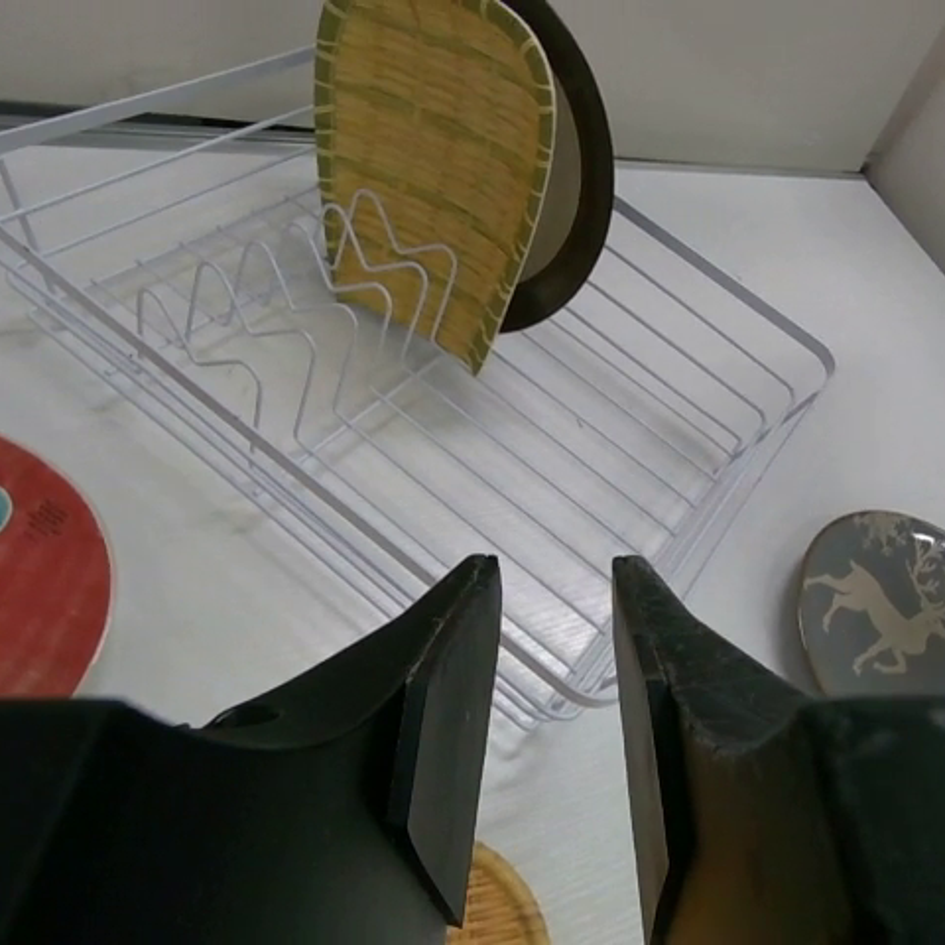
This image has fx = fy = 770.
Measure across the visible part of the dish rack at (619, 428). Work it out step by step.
Physical size ≈ 45.4 cm
Edge pixels: (58, 118), (708, 556)
Apparent size = √((708 − 58)² + (556 − 118)²) = 784 px
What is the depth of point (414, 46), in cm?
42.6
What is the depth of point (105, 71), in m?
0.554
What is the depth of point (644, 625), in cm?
10.4
